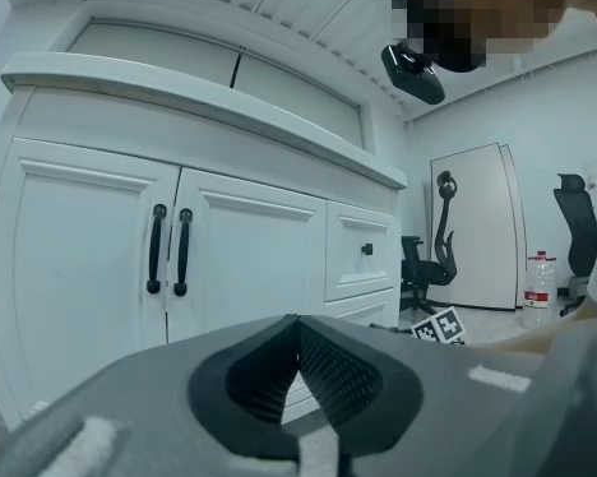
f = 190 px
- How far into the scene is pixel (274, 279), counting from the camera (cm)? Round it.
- ~33 cm
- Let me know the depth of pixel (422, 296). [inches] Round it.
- ~55 in
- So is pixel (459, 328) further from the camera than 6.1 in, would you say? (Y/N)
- Y
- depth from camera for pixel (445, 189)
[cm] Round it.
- ~121 cm
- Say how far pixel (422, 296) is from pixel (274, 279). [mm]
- ~1557 mm
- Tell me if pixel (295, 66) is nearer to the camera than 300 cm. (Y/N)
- Y
